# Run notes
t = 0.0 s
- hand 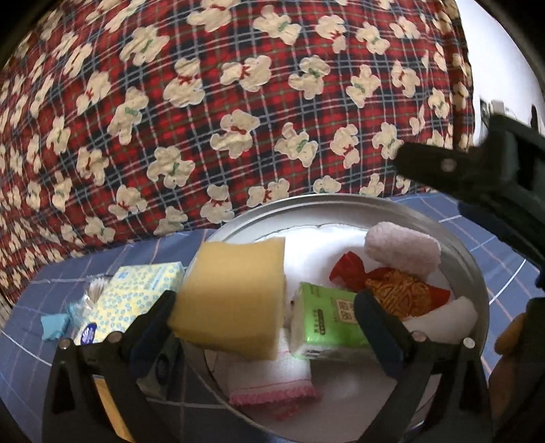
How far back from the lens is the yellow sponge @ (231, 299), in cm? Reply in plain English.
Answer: About 10.4 cm.
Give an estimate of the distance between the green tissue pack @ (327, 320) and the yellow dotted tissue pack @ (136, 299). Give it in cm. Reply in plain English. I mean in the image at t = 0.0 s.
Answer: ~15.8 cm
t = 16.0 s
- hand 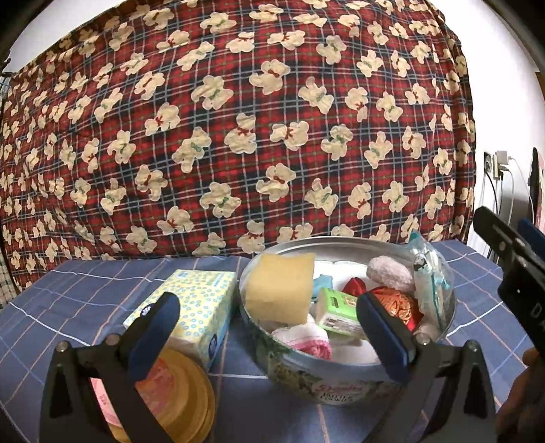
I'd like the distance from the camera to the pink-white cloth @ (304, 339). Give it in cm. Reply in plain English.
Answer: Roughly 15.2 cm from the viewpoint.
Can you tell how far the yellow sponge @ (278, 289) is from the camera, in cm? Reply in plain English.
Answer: Looks like 17.0 cm.
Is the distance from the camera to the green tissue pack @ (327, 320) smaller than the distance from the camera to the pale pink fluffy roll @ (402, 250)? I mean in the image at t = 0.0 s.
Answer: yes
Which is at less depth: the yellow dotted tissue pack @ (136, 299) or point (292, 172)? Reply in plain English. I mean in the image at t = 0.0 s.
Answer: The yellow dotted tissue pack @ (136, 299) is closer to the camera.
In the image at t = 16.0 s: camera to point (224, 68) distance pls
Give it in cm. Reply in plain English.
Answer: That's 31.7 cm.
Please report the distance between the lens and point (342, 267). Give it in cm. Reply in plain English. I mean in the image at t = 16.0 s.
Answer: Roughly 35.2 cm.
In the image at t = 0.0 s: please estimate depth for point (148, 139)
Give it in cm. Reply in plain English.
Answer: The depth is 25.1 cm.
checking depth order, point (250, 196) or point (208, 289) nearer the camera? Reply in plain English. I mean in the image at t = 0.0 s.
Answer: Point (208, 289) is the nearer one.
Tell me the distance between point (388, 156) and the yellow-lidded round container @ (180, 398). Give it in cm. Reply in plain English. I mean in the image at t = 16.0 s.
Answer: They're about 52.6 cm apart.
